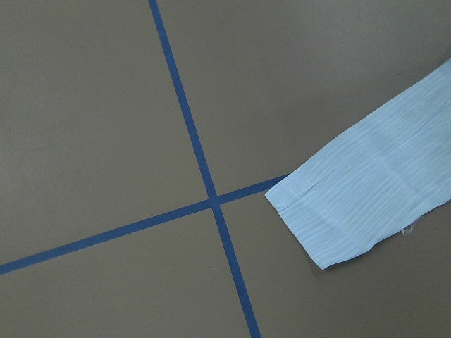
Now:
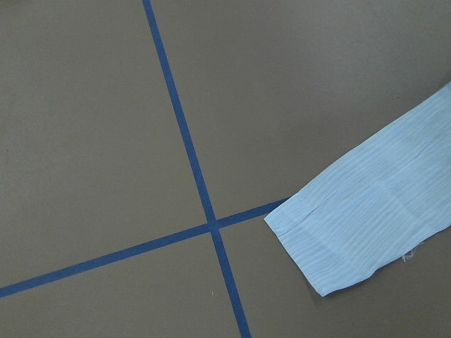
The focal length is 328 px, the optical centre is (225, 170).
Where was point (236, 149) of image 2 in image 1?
[236, 126]
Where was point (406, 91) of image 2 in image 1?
[406, 68]
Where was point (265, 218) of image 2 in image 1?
[265, 194]
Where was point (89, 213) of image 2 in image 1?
[91, 190]
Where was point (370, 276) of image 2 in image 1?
[369, 249]
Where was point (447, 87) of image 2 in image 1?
[447, 63]
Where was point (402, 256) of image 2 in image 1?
[402, 230]
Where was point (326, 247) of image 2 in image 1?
[326, 222]
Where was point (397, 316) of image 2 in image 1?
[396, 288]
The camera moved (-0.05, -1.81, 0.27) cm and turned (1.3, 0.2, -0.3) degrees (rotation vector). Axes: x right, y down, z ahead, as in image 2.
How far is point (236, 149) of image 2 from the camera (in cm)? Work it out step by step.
Match in image 1: (236, 126)
Lens distortion: small
With the camera's turn undone = (236, 126) rotated by (-1.3, -0.2, 0.3) degrees = (235, 134)
Shift in y = 134 − 149 = -15 px
Pixels from centre = 134 − 170 = -36 px
Depth = (focal length × move down − pixels from centre × move ahead) ÷ shift = (328 × (-1.81) − (-36) × 0.27) ÷ (-15) = (-593.68 − (-9.72)) ÷ (-15) = -583.96 ÷ (-15) = 38.9 cm
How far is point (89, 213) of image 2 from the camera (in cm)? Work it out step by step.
Match in image 1: (91, 190)
Lens distortion: small
With the camera's turn undone = (91, 190) rotated by (-1.3, -0.2, 0.3) degrees = (89, 197)
Shift in y = 197 − 213 = -16 px
Pixels from centre = 197 − 170 = 27 px
Depth = (focal length × move down − pixels from centre × move ahead) ÷ shift = (328 × (-1.81) − 27 × 0.27) ÷ (-16) = (-593.68 − 7.29) ÷ (-16) = -600.97 ÷ (-16) = 37.6 cm
